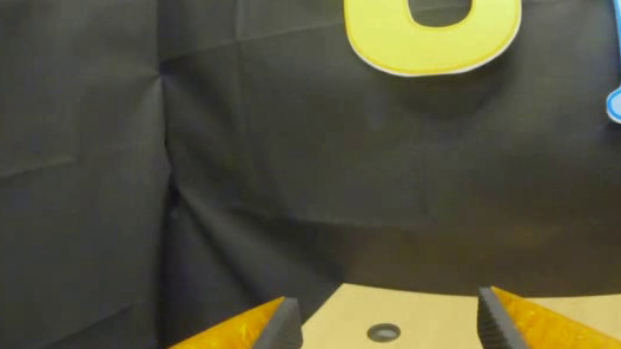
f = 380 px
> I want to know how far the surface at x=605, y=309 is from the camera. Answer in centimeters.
45.7 centimeters
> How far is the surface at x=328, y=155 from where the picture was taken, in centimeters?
66.3 centimeters
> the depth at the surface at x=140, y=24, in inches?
29.1 inches
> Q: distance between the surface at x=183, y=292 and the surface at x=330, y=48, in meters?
0.732 meters
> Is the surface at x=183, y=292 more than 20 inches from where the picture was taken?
yes
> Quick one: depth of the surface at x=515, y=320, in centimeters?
11.0 centimeters
